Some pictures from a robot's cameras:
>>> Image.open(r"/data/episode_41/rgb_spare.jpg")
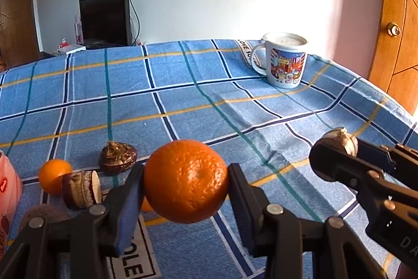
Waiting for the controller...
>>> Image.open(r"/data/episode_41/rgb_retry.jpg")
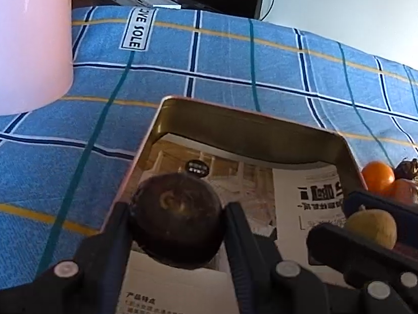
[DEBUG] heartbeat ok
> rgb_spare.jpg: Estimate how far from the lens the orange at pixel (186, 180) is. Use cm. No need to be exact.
10 centimetres
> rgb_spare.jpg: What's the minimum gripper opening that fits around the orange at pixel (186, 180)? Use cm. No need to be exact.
4 centimetres
